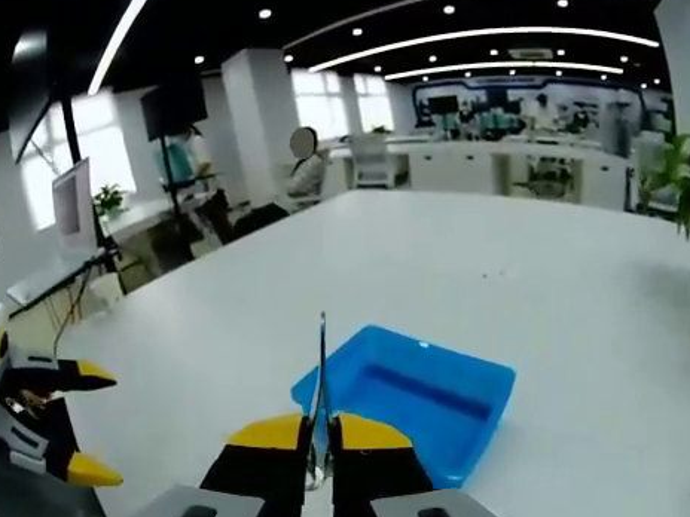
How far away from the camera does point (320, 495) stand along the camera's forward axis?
20.1 cm

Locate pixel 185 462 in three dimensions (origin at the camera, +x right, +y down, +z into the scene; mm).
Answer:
(-151, 200, 229)

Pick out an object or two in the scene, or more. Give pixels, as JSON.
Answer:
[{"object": "slim metal tweezers", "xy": [318, 419]}]

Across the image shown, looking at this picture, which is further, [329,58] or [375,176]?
[329,58]

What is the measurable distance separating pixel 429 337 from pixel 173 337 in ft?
1.266

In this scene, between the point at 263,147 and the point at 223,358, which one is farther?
the point at 263,147

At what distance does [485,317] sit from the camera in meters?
0.390

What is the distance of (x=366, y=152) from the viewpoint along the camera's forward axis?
9.925 ft

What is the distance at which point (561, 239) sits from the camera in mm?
565

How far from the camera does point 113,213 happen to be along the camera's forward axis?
8.097ft

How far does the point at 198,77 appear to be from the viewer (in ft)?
4.945

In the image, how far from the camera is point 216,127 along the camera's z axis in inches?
173.59

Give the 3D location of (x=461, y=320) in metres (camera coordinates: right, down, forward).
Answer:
(0.157, 0.081, 0.395)

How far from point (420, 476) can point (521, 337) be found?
0.342 m

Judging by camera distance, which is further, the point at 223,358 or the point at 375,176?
the point at 375,176

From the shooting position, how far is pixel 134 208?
8.247ft

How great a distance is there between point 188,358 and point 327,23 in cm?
446.0

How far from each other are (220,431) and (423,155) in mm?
2773
